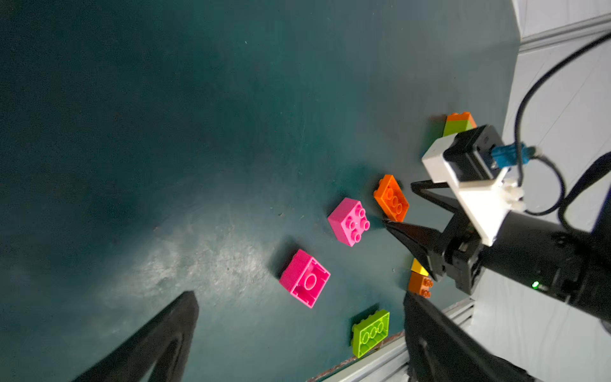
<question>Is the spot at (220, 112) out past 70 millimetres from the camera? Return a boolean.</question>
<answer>True</answer>
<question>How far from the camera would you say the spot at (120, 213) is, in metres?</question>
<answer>Roughly 0.112 metres.</answer>
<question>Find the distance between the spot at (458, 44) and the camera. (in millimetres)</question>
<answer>Maybe 342 millimetres.</answer>
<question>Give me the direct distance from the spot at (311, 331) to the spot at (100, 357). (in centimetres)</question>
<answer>Somewhere around 16.1 centimetres.</answer>
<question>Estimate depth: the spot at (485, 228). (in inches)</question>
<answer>The depth is 7.0 inches.</answer>
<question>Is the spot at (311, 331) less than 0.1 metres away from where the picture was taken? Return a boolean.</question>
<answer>False</answer>
